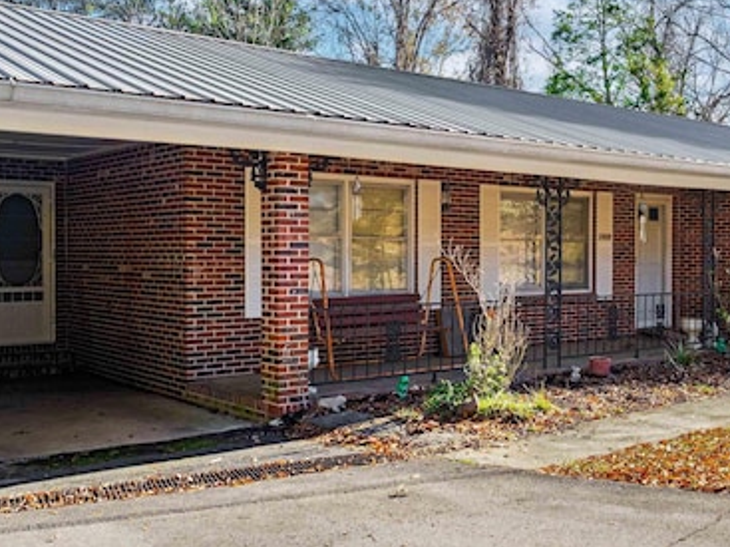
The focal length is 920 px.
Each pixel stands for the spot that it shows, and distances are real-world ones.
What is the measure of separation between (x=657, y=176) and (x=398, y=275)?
3251 millimetres

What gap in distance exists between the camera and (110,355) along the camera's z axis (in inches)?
426

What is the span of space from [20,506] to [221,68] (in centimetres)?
493

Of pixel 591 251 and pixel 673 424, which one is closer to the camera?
pixel 673 424

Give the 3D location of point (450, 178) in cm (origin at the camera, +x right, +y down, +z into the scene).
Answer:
(106, -118, 1140)

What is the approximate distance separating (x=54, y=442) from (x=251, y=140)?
284 centimetres

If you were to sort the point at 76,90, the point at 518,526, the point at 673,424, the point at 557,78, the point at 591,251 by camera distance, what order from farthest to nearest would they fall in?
the point at 557,78
the point at 591,251
the point at 673,424
the point at 76,90
the point at 518,526

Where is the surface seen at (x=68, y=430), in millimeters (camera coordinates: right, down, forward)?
(-2442, 1306, 8021)

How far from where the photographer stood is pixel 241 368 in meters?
9.73

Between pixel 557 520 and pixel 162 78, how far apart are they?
465 centimetres

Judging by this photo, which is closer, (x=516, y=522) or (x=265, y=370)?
(x=516, y=522)

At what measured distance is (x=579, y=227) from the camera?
12.8 metres

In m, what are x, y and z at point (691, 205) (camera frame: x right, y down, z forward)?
(5.08, -1.06, 13.94)

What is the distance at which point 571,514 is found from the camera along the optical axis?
5.24 metres

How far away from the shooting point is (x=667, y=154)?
10.2 meters

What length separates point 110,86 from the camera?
21.3 ft

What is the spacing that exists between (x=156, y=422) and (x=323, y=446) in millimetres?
1866

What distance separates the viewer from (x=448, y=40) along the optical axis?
26.6 m

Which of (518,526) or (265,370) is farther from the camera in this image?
(265,370)

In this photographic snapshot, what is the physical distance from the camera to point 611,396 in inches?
361

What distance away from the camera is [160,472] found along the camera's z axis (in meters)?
6.51

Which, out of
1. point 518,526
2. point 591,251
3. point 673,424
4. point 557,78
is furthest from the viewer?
point 557,78

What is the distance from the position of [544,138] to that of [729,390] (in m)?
3.41
